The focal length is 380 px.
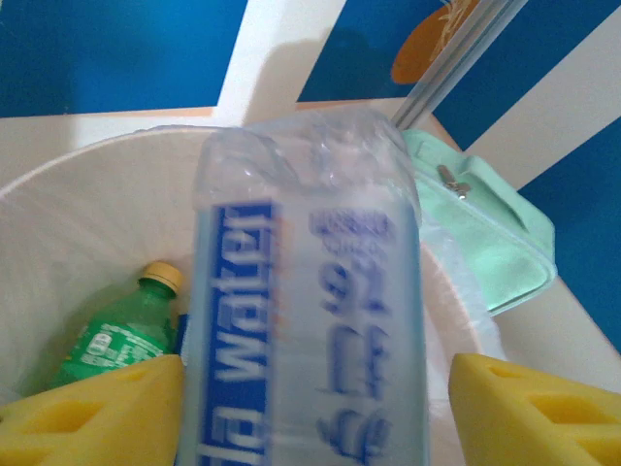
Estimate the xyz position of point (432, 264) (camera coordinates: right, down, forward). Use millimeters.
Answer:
(76, 20, 239)

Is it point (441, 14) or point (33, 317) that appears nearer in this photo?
point (33, 317)

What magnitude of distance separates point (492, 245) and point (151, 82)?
1.365ft

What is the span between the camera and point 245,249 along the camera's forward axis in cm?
8.6

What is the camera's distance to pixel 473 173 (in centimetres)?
42.6

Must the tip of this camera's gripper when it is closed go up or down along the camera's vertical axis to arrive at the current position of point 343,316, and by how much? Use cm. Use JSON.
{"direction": "up", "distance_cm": 1.7}

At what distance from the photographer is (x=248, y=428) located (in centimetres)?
7.8

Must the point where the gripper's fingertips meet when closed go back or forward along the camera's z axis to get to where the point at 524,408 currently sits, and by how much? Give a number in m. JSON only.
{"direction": "back", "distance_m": 0.029}

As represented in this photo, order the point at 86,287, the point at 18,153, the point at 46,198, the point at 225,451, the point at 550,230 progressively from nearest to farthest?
the point at 225,451
the point at 46,198
the point at 86,287
the point at 18,153
the point at 550,230

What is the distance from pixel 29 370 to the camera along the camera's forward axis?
0.231 meters

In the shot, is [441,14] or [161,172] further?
[441,14]

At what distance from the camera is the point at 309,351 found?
0.079 meters

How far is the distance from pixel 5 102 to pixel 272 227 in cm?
38.7

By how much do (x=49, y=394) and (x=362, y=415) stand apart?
2.38 inches

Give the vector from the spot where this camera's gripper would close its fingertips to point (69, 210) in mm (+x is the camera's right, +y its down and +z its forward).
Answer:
(-125, -46, 99)

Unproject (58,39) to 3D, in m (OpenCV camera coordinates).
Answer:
(-0.213, -0.163, 0.318)

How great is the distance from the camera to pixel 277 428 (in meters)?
0.077

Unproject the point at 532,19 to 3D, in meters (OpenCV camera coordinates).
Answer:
(0.321, -0.308, 0.548)

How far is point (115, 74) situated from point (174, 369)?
37.7 centimetres

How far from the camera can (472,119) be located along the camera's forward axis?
0.653m

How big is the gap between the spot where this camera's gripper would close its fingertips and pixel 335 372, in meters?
0.017

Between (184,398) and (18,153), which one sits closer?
(184,398)

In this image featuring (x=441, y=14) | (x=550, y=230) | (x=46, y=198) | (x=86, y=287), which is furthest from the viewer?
(x=441, y=14)

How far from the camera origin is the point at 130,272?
285 millimetres

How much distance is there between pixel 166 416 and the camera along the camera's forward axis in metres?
0.083

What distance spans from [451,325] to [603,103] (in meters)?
0.475

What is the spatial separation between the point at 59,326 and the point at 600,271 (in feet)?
2.189
